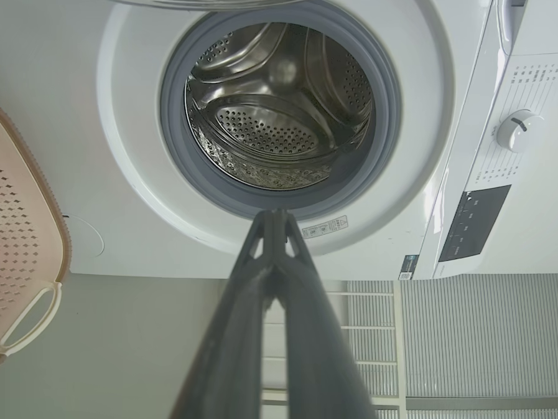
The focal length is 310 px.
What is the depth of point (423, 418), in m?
1.70
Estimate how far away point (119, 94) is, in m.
0.43
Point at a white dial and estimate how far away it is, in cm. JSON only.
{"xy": [517, 132], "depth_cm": 40.5}
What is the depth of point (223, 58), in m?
0.43
